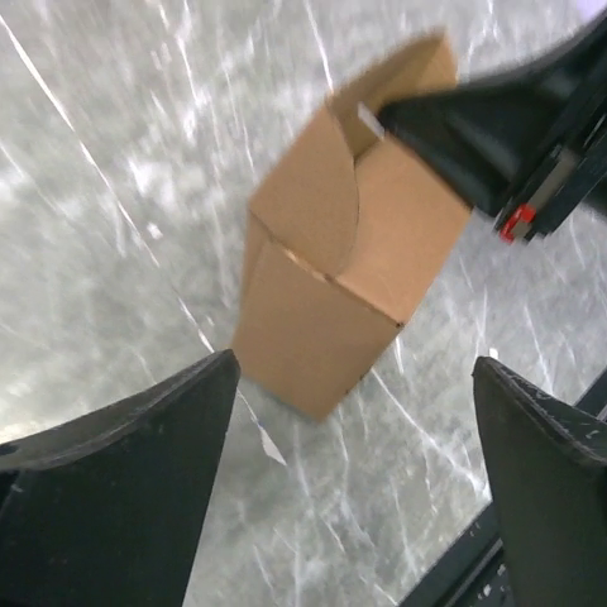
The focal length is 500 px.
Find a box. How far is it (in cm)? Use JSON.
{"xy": [337, 310], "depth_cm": 19.9}
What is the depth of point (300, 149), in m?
0.167
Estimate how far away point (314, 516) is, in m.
0.273
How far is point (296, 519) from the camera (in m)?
0.268
